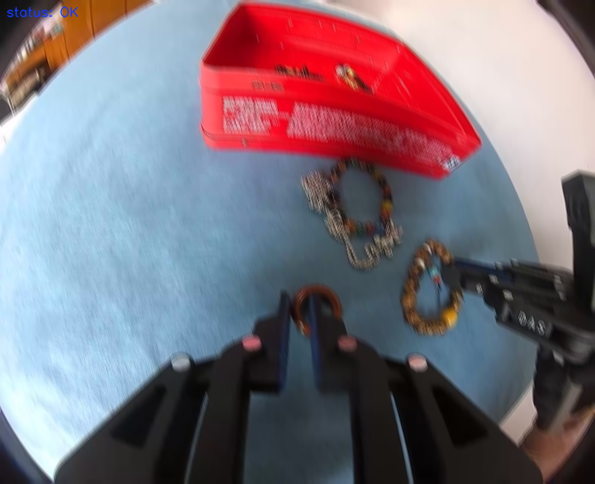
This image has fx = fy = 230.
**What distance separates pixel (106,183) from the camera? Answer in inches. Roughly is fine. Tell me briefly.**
Maybe 5 inches.

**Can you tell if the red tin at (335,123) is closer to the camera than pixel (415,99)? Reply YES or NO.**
YES

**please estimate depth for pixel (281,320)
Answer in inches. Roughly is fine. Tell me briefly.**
4 inches or so.

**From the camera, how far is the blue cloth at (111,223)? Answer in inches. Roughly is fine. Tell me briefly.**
Approximately 4 inches.

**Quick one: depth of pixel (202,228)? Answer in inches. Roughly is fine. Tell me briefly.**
About 5 inches.

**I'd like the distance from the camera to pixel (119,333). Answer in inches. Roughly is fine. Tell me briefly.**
Somewhere near 4 inches.

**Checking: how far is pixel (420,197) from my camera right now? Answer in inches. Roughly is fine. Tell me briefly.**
Close to 7 inches.

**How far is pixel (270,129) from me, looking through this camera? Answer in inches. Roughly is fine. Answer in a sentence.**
That's 5 inches.

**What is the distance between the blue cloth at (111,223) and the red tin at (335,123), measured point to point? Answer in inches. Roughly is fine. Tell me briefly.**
6 inches

